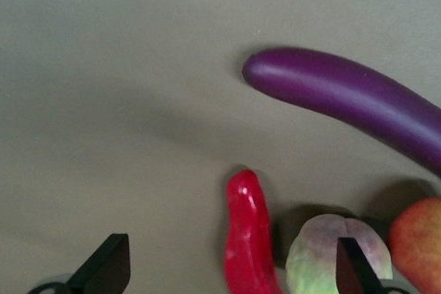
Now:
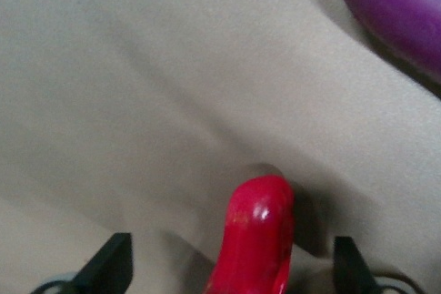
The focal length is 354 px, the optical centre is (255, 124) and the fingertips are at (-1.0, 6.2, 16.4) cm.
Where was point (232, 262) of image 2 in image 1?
[236, 220]
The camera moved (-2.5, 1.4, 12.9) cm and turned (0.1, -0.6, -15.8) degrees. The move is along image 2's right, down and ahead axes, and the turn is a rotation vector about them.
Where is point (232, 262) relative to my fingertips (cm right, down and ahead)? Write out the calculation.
In image 1: (236, 220)
Lens distortion: small
With the camera's turn undone = (236, 220) rotated by (-0.1, 0.6, 15.8) degrees = (214, 212)
Shift in y = 212 − 262 = -50 px
Pixels from centre = 212 − 124 = 88 px
Depth = (focal length × move down − pixels from centre × move ahead) / shift = (354 × 1.4 − 88 × 12.9) / (-50) = (495.6 − 1135.2) / (-50) = -639.6 / (-50) = 12.8 cm
Right of the camera = (x − centre x) × depth / focal length = (232 − 255) × 12.8 / 354 = -0.8 cm
Down from the camera = (y − centre y) × depth / focal length = (262 − 124) × 12.8 / 354 = 5.0 cm
From the fingertips = (right, down, depth) − fingertips = (-0.8, 5.0, 12.8) − (-1.0, 6.2, 16.4) = (0.2, -1.2, -3.6) cm
If I closed now, would that point be between the fingertips? maybe
